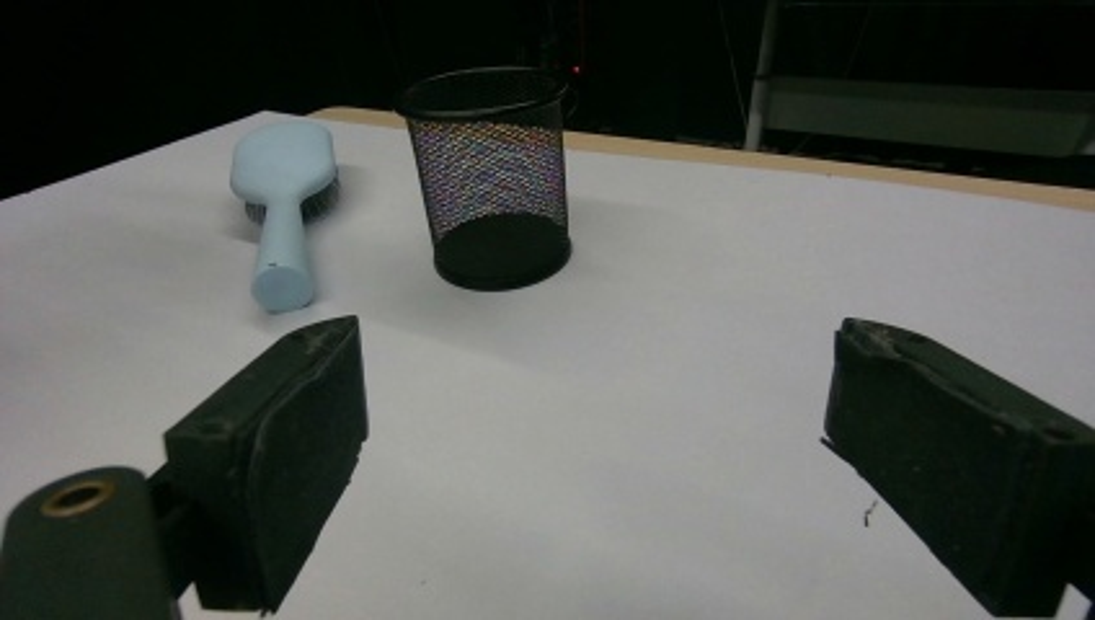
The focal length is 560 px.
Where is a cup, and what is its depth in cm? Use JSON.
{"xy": [499, 176], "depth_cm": 27.4}
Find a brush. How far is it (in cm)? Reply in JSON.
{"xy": [282, 195], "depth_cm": 36.5}
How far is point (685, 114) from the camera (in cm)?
195.3
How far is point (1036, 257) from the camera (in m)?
0.298
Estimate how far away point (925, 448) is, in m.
0.076
